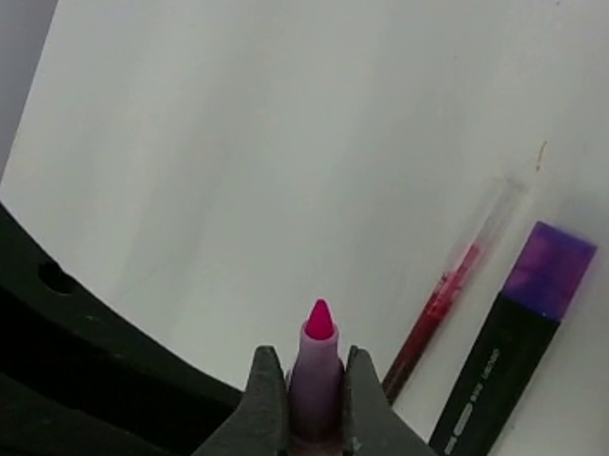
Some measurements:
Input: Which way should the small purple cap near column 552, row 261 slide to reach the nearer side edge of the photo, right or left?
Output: right
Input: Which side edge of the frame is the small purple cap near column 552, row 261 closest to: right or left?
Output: right
